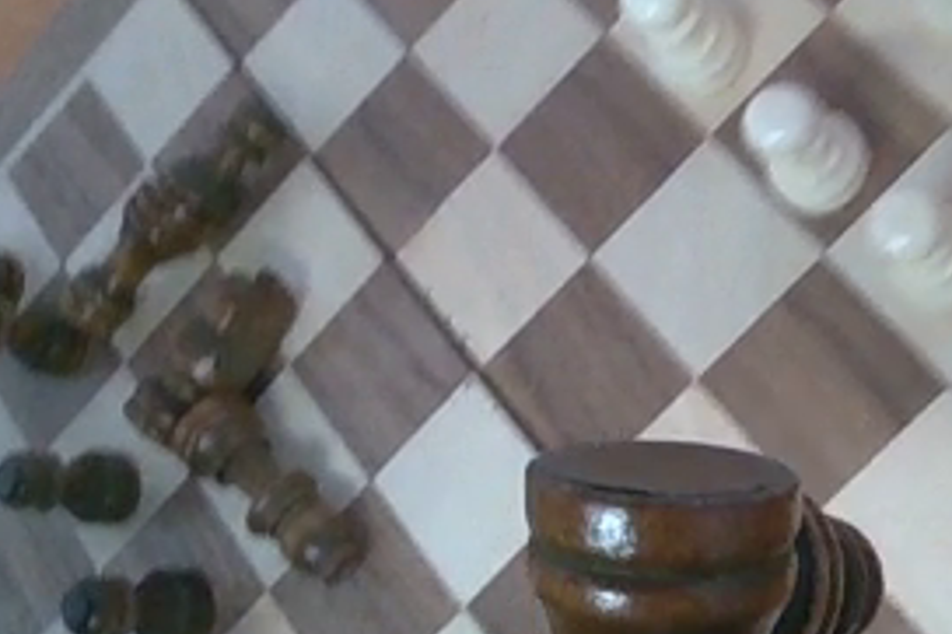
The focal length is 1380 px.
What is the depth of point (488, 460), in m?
0.243
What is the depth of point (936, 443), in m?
0.213
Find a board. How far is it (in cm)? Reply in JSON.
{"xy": [533, 246], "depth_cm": 24.9}
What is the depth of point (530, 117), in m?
0.255
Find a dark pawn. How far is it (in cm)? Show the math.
Position in the image: (169, 611)
Endpoints: (61, 609), (215, 609)
Span in the image = 215 − 61 = 154 px
True span ≈ 2.8 cm
Distance from the camera = focal length × true span / span in the image = 1380 × 2.8 / 154 = 25.1 cm
